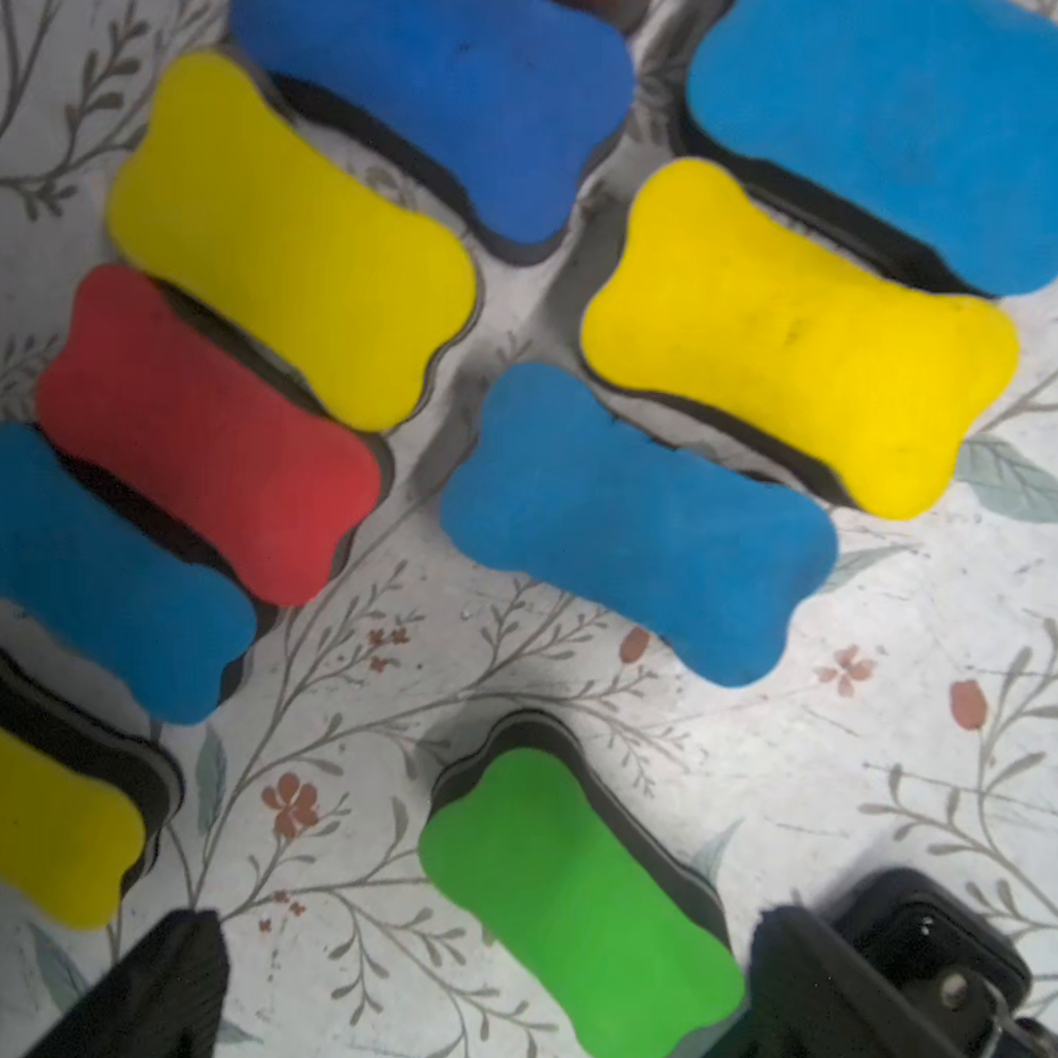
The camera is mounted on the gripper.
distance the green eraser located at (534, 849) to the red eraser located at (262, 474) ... 92 millimeters
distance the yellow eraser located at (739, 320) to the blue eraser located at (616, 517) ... 38 millimeters
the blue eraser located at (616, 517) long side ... 66 millimeters
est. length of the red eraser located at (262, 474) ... 66 millimeters
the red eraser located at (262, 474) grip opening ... 33 millimeters
